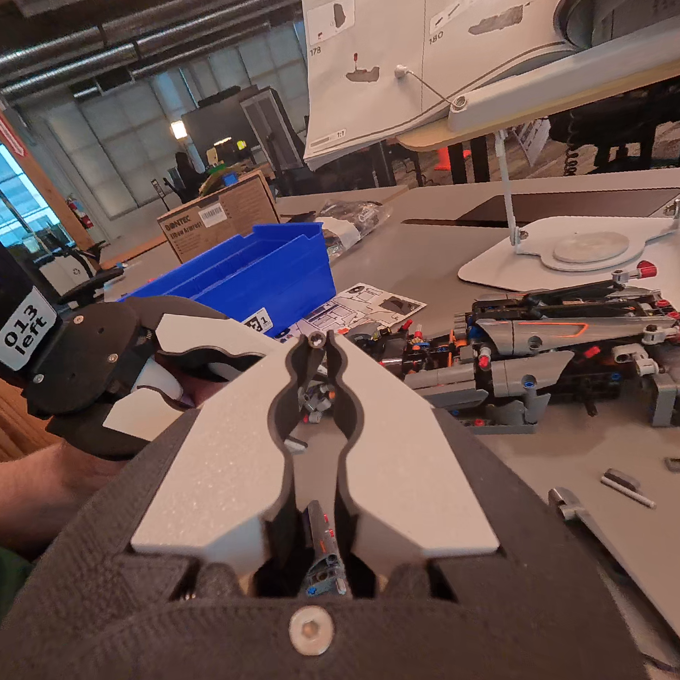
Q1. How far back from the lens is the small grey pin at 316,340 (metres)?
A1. 0.144

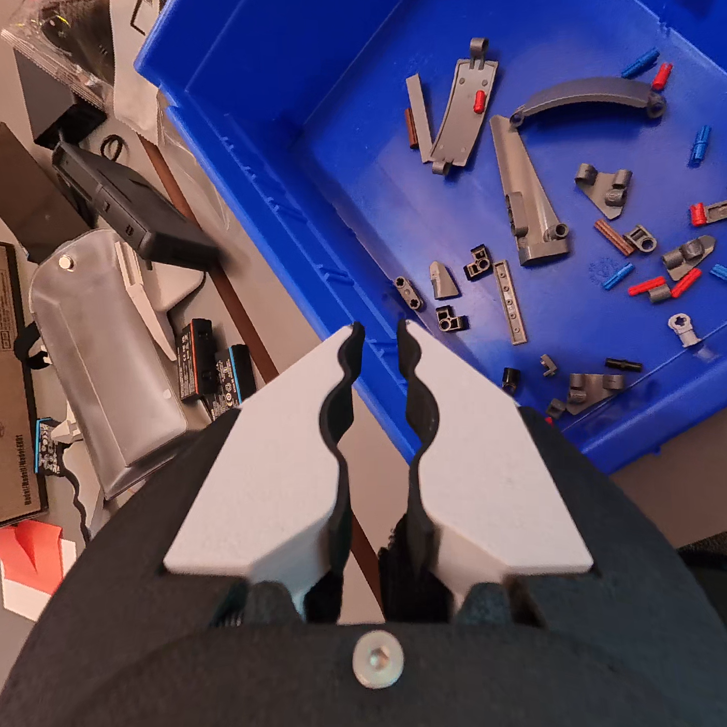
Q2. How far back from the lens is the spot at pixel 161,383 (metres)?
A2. 0.341

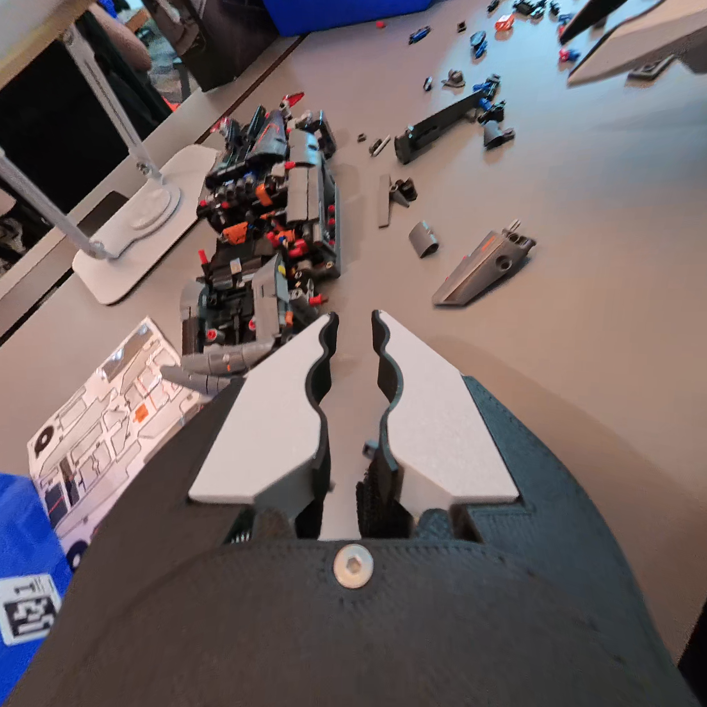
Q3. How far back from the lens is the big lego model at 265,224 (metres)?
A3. 0.227

